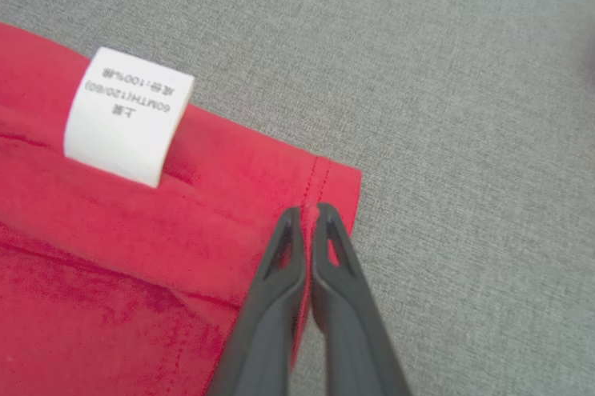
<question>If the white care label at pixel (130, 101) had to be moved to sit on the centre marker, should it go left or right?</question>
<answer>Right</answer>
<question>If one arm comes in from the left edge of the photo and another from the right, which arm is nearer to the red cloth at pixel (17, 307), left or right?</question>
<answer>Left</answer>
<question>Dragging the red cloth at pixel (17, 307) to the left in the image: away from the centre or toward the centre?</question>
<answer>Away from the centre</answer>
